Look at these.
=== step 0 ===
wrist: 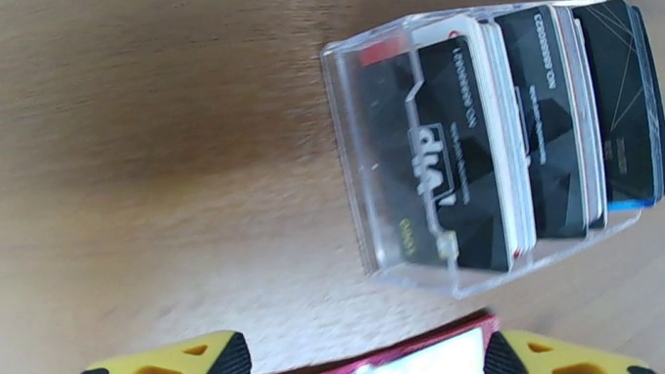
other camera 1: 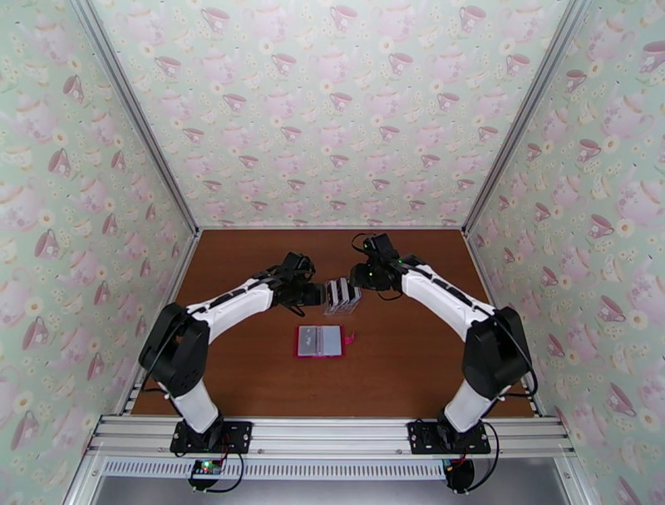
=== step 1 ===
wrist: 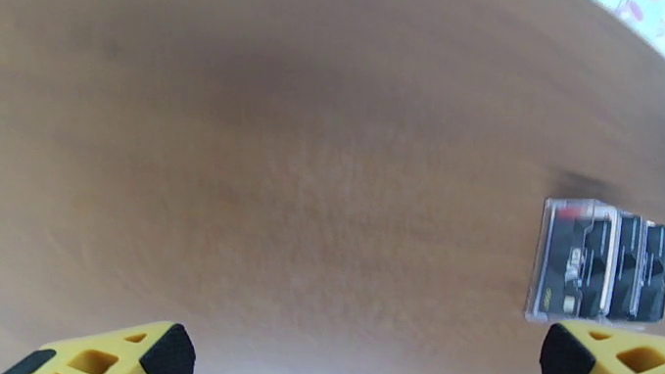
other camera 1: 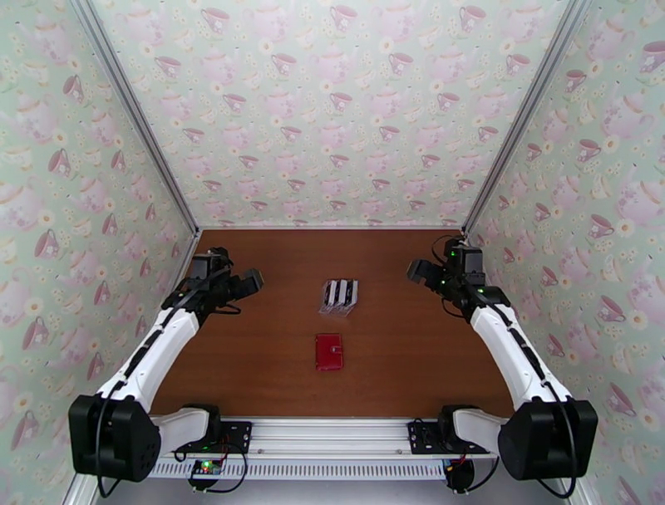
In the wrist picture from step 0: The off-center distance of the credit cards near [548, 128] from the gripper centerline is 6.1 cm right.
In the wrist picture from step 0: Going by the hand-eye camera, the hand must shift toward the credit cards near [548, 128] up.
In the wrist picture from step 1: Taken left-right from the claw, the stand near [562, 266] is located 15.7 cm right.
